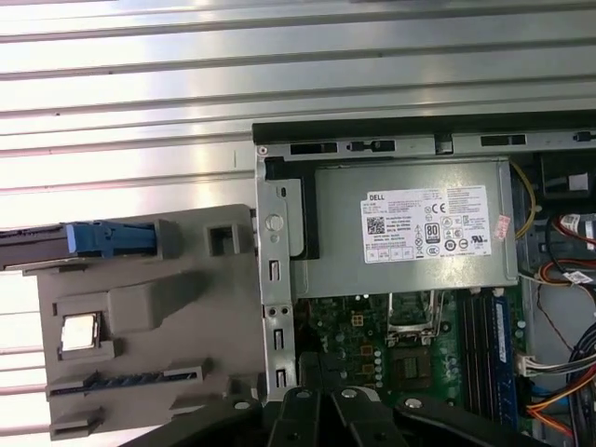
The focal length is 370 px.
[request] Any idea how wide the small silver chip located at x=79, y=328 is? In cm, please. Use a full sentence.
[reply] The small silver chip located at x=79, y=328 is roughly 3.4 cm across.
[request] What's the distance to the small silver chip located at x=79, y=328 from the camera position? In cm, please. Use a full sentence.
[reply] The estimated depth of the small silver chip located at x=79, y=328 from the camera is 35.4 cm.
